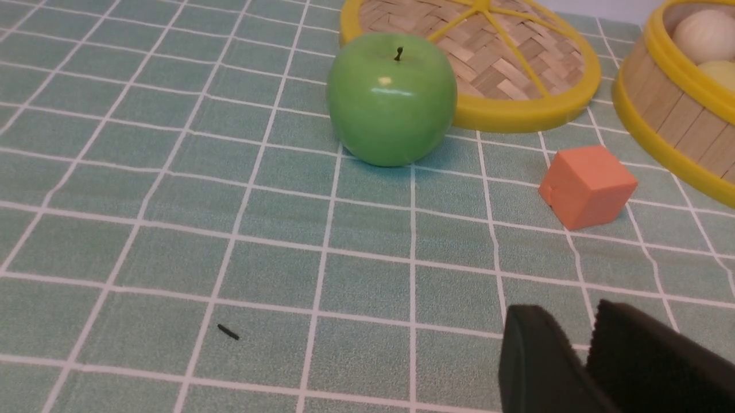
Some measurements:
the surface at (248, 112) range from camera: 0.349 meters.
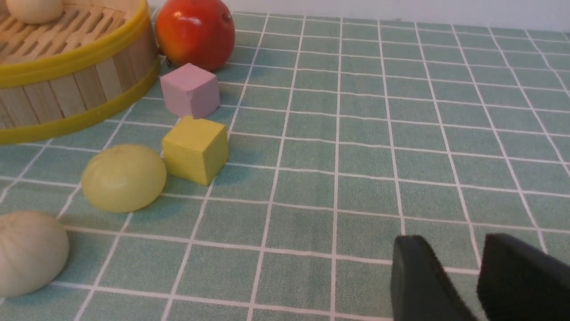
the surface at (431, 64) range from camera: 0.454 meters.
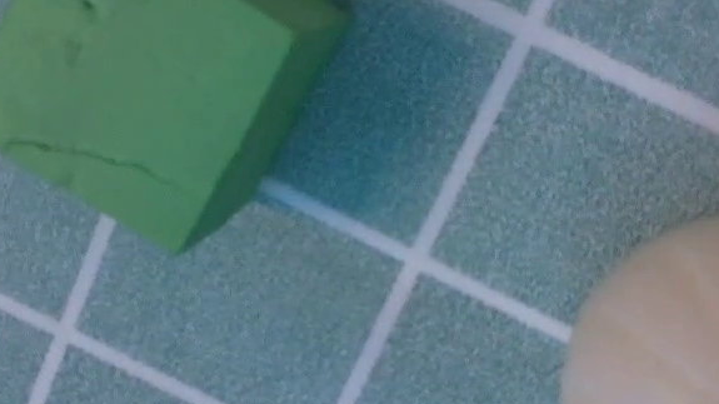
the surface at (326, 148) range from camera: 0.183 meters.
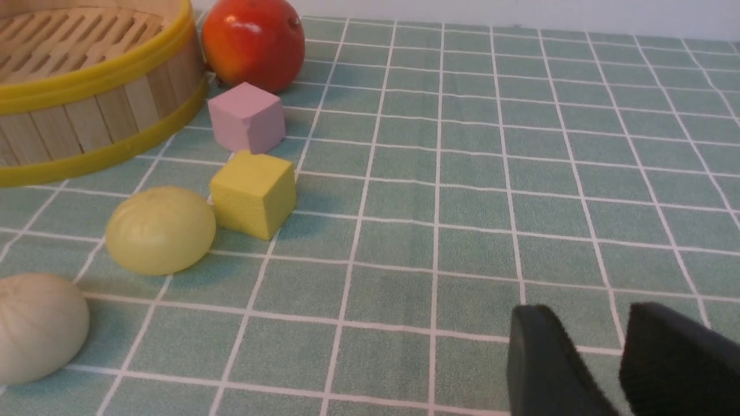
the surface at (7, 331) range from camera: 0.221 meters.
